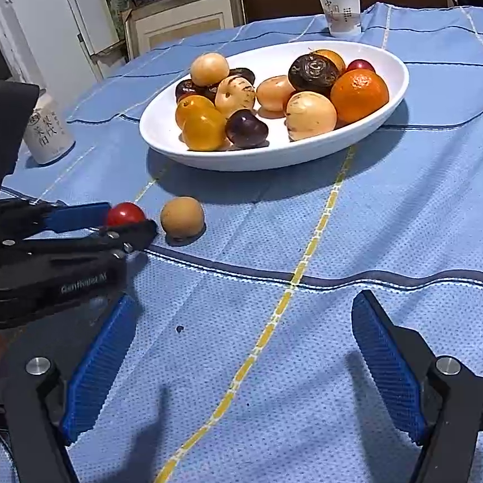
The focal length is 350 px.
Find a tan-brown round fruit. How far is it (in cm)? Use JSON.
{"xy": [310, 112], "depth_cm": 23.6}
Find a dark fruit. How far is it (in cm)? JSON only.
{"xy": [244, 130], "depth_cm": 26.1}
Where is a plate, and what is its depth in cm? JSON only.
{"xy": [282, 150], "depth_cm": 21.5}
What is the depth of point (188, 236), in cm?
22.6
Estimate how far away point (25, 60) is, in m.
1.195
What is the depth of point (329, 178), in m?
0.239
